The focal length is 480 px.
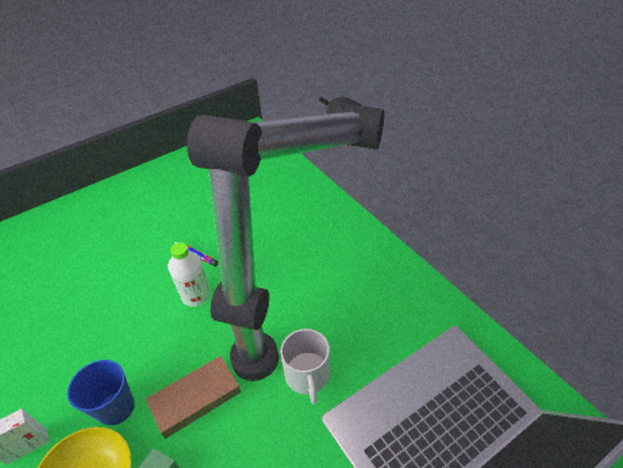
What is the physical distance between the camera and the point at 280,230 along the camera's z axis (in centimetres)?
111.4

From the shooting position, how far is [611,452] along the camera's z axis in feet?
1.93

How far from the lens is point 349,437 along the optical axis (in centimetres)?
77.4

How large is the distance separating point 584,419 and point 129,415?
0.73m

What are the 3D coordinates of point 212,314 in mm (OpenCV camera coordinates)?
(-151, 124, 741)

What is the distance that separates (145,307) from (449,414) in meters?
0.62

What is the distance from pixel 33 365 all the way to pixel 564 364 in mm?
1554

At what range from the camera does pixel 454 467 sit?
0.73 meters

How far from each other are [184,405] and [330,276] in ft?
1.25

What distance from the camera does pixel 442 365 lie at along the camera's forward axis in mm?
850

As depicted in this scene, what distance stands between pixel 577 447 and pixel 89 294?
924 millimetres

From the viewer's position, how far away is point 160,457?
29.19 inches

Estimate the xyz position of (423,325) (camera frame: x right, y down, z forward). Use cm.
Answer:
(22.0, 17.9, 92.3)

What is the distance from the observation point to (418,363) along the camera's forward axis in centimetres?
85.6

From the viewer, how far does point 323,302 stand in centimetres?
97.2

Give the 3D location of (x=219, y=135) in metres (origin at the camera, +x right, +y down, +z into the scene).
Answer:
(-0.107, -0.115, 0.572)

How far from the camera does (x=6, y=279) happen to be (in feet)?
3.45
